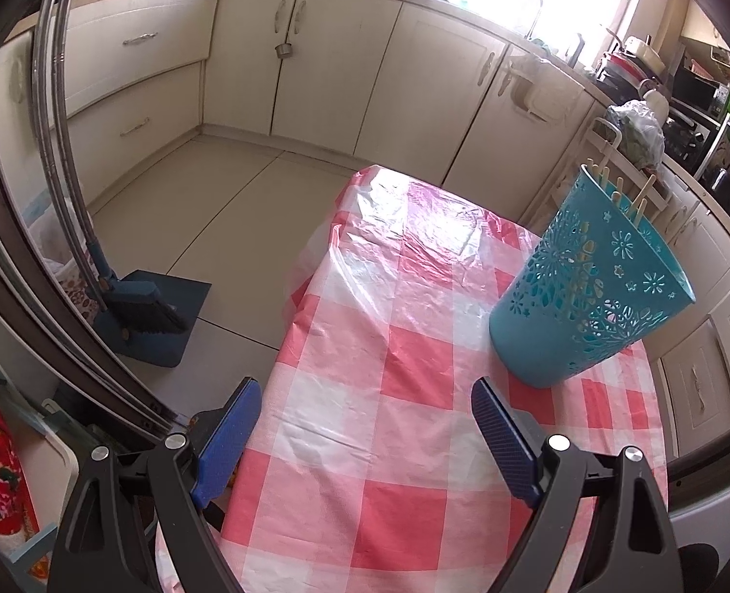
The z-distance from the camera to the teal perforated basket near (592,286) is 14.4 cm.
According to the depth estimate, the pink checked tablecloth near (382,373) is 19.4 cm from the camera.
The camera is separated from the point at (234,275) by 72.7 cm.
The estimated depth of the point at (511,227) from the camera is 37.3 cm.
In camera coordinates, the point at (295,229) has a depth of 88.4 cm.
